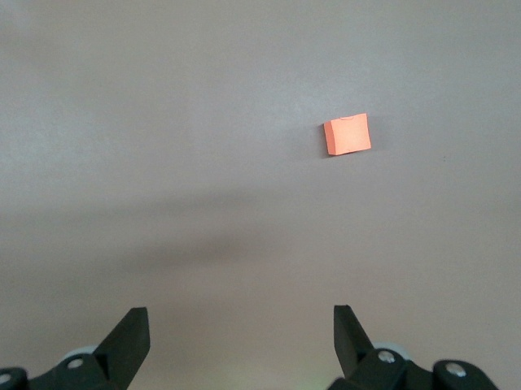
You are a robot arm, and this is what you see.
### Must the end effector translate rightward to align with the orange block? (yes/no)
Yes.

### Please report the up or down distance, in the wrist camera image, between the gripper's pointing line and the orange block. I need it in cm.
Up: 12.3 cm.

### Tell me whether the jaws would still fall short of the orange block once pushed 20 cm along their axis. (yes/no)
Yes.

